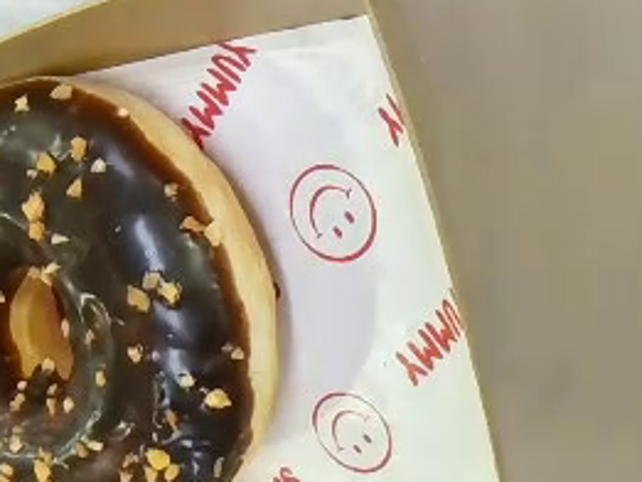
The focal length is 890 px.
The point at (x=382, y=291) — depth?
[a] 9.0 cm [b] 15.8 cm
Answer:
b
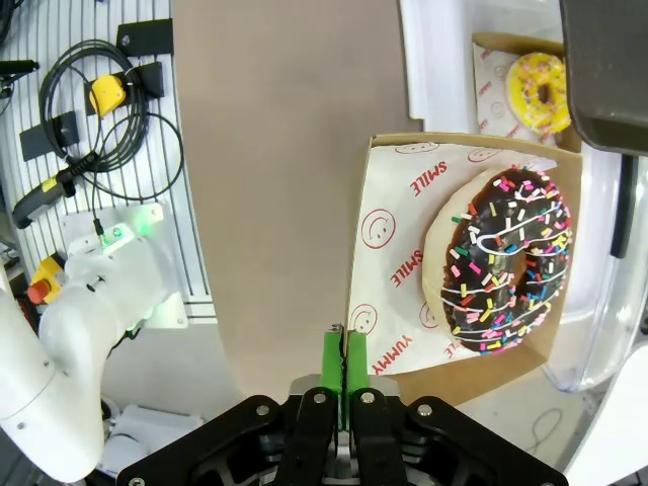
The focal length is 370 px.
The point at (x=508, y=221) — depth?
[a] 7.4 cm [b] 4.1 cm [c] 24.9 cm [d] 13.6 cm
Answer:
d
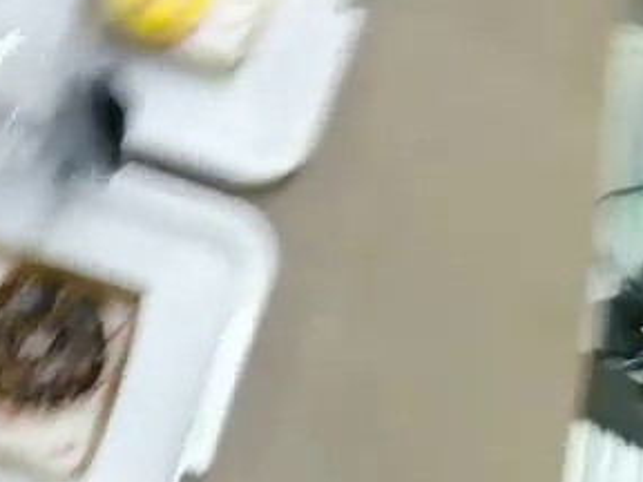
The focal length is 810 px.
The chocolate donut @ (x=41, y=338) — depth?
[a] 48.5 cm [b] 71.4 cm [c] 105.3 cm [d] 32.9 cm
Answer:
a
